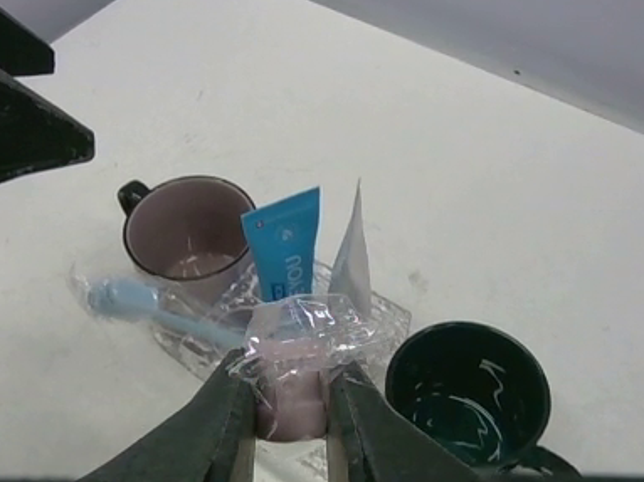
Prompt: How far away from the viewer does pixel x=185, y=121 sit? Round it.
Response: 25 in.

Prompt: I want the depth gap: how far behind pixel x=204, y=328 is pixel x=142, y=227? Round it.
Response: 3 in.

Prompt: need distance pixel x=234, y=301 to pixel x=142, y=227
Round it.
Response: 4 in.

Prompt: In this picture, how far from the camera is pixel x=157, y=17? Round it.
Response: 29 in.

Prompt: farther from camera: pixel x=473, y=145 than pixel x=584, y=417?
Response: Yep.

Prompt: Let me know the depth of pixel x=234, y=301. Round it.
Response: 16 in.

